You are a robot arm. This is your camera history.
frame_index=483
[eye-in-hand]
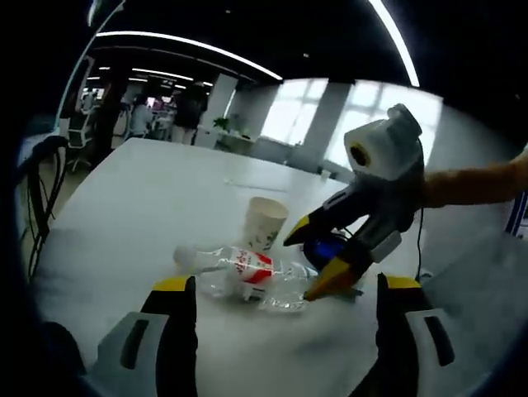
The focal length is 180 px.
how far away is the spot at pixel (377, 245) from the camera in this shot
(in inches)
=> 5.1 inches
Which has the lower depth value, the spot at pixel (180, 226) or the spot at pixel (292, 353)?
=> The spot at pixel (292, 353)
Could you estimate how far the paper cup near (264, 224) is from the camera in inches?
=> 10.0 inches
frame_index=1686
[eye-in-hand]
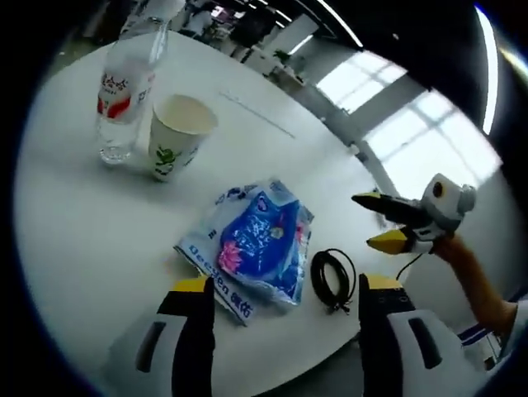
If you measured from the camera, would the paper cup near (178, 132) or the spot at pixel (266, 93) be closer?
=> The paper cup near (178, 132)
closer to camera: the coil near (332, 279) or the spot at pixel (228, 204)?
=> The spot at pixel (228, 204)
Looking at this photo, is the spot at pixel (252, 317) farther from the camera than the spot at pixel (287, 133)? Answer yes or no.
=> No
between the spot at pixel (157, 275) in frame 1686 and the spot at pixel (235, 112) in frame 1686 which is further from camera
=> The spot at pixel (235, 112) in frame 1686
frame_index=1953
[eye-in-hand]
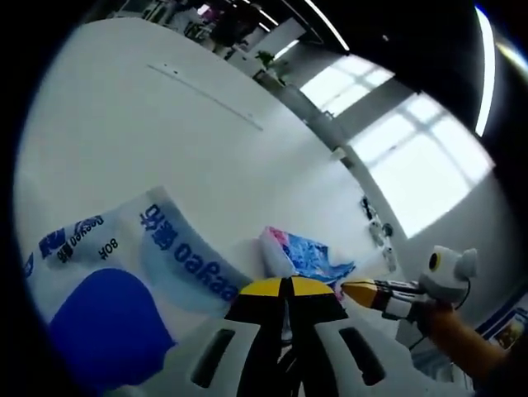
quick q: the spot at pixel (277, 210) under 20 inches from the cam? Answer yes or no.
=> Yes
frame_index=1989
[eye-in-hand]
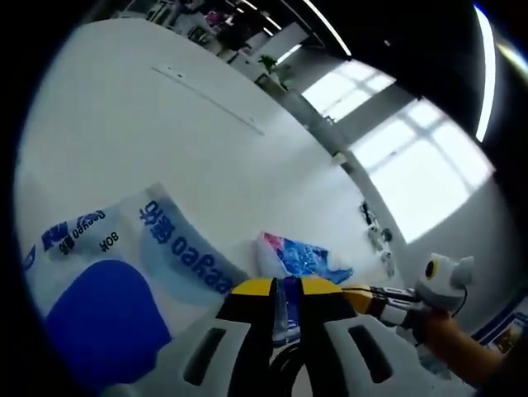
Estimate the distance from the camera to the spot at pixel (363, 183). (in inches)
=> 88.0 inches
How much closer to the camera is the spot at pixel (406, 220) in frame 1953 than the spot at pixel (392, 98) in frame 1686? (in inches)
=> 18.2 inches
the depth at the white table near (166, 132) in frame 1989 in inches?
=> 6.0 inches
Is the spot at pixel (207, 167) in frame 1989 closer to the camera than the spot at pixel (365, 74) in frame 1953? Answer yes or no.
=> Yes
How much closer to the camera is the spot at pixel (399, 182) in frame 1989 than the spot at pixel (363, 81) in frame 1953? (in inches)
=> 23.6 inches
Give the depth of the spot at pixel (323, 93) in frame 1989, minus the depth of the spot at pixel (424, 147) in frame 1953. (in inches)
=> 60.6 inches
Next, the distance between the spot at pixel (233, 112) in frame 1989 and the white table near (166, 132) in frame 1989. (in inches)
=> 8.0 inches
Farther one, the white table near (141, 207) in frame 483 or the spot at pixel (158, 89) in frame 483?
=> The spot at pixel (158, 89) in frame 483
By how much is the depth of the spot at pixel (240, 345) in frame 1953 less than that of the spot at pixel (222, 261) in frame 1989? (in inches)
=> 2.2 inches
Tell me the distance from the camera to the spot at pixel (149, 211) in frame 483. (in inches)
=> 10.2 inches
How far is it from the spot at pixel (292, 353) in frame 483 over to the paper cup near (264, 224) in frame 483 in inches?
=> 7.1 inches
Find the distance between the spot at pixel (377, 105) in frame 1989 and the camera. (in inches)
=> 91.6 inches
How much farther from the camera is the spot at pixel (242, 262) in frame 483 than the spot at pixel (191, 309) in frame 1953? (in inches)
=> 3.9 inches
